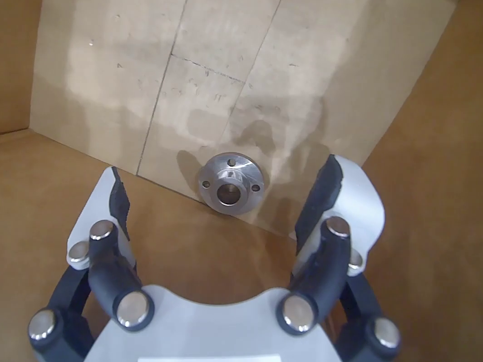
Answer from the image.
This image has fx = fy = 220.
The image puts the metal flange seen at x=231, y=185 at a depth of 0.184 metres.
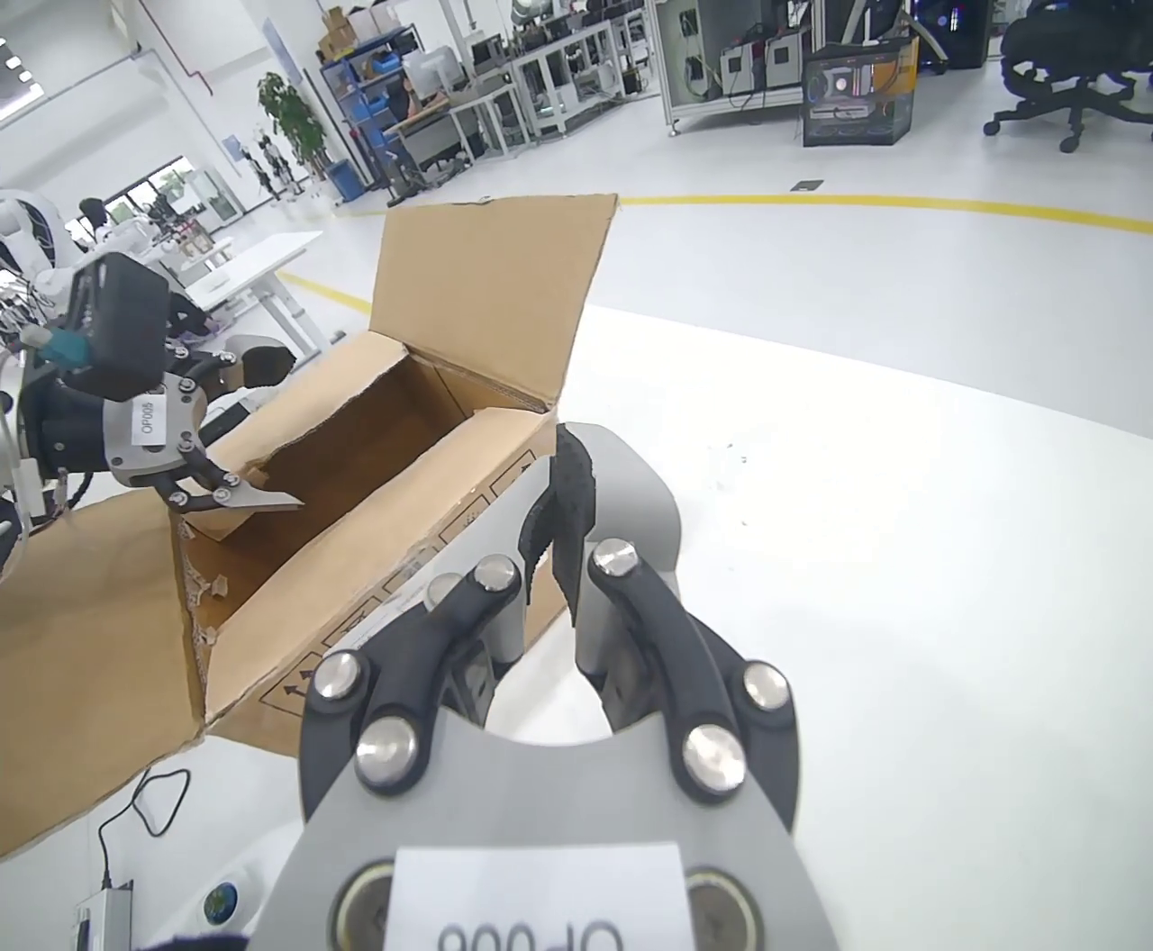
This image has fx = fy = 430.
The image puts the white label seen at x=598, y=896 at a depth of 0.046 metres.
